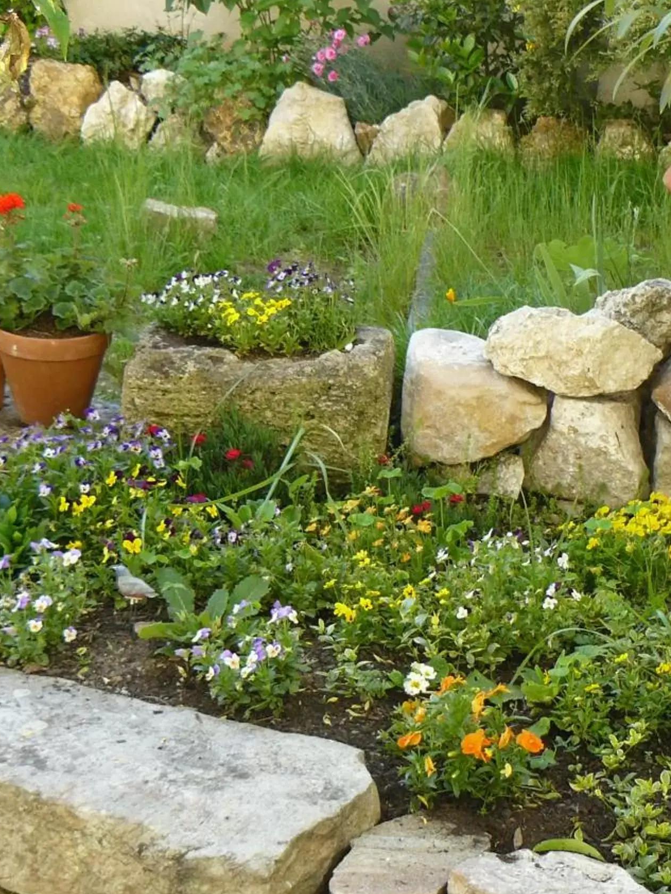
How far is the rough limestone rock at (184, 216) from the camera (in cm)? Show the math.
Endpoints: (142, 208), (217, 223)
Physical size: about 32.1 cm
Size in pixels = sqrt((217 - 142)^2 + (223 - 208)^2) = 76 px
Focal length: about 1410 px
Depth = focal length * physical size / size in pixels = 1410 * 32.1 / 76 = 595.5 cm
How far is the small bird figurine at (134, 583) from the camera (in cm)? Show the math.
Endpoints: (114, 566), (156, 598)
Physical size: about 13.9 cm
Size in pixels = sqrt((156 - 114)^2 + (598 - 566)^2) = 53 px
Depth = focal length * physical size / size in pixels = 1410 * 13.9 / 53 = 369.8 cm
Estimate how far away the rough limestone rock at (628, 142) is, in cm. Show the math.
Endpoints: (596, 148), (653, 148)
Physical size: about 26.4 cm
Size in pixels = 653 - 596 = 57 px
Depth = focal length * physical size / size in pixels = 1410 * 26.4 / 57 = 653.1 cm
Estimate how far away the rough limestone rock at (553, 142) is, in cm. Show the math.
Endpoints: (519, 144), (587, 138)
Physical size: about 31.7 cm
Size in pixels = sqrt((587 - 519)^2 + (144 - 138)^2) = 68 px
Depth = focal length * physical size / size in pixels = 1410 * 31.7 / 68 = 657.3 cm
